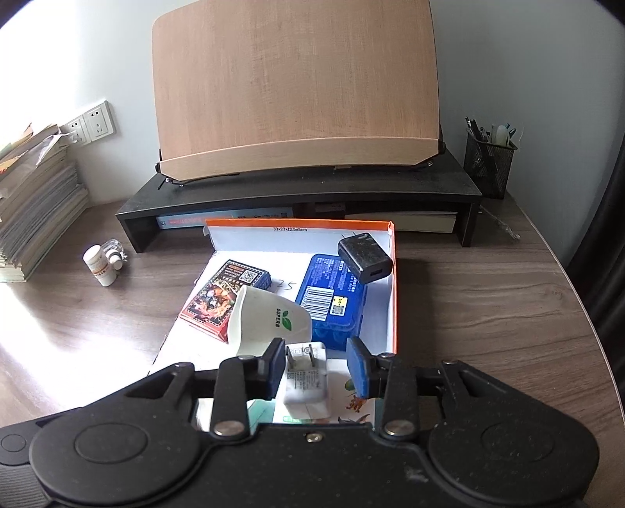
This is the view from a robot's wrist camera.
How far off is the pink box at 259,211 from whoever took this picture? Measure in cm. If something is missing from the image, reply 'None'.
None

Checking: how far is the point at 430,189 from the point at 236,351? Measure in cm.
25.6 centimeters

Range to the dark wood-grain desk at 488,313? Measure in cm. If something is missing from the image, reply 'None'.
25.9 centimeters

Less than 40 centimeters from the camera: is that where the shallow orange-edged box at 394,297 is? If something is missing from the image, reply 'None'.
yes

Where in the image can you see a black monitor riser? If something is missing from the image, reply 'None'.
304,192

